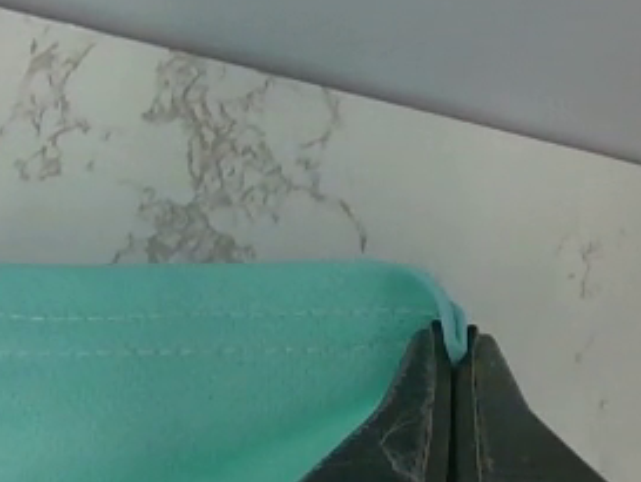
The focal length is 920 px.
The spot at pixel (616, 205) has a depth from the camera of 0.284 meters.
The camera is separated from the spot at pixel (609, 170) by 0.287 meters.
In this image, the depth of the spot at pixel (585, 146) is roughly 0.289 meters.
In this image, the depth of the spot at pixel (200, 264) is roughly 0.268 meters.
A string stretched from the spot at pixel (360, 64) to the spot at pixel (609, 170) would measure 0.087 meters.
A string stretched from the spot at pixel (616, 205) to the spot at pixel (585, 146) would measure 0.022 meters.
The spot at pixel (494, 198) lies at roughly 0.281 meters from the camera.
